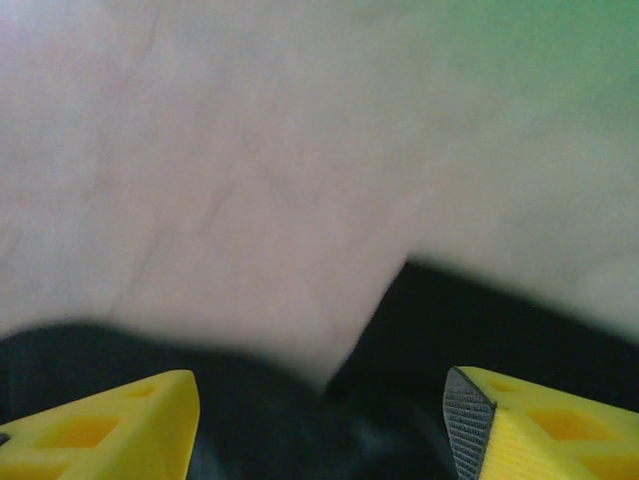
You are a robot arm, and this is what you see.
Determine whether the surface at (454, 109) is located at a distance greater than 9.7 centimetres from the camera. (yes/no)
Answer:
Yes.
